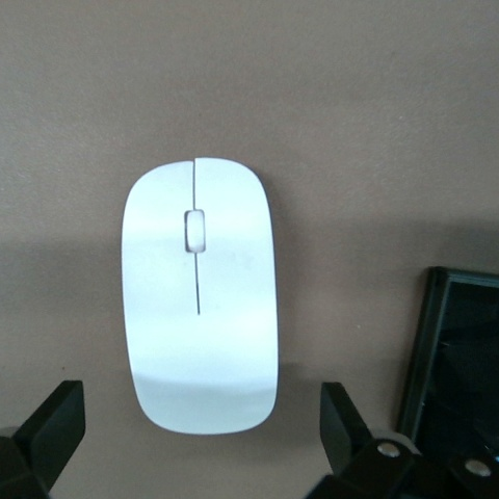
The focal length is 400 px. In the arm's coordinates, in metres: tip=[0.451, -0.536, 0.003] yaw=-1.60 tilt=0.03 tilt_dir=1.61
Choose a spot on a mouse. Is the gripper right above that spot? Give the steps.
Mouse: at (198, 293)
Where the gripper would land: (202, 406)
Offset right in the image ≈ 0.002 m
Offset up in the image ≈ 0.050 m
Image right, in the arm's axes = (cos(yaw), sin(yaw)) = (cos(-1.60), sin(-1.60)) = (-0.029, -1.000)
Image up, in the arm's axes = (-sin(yaw), cos(yaw)) = (1.000, -0.029)
Move = offset right × image right + offset up × image up = 0.002 × (-0.029, -1.000) + 0.050 × (1.000, -0.029) = (0.050, -0.003) m
Target = tip + move = (0.451, -0.536) + (0.050, -0.003) = (0.501, -0.539) m
Length of the move = √(0.050² + (-0.003)²) = 0.050 m
Lined up (within 0.02 m)? 0.050 ≥ 0.02, so no
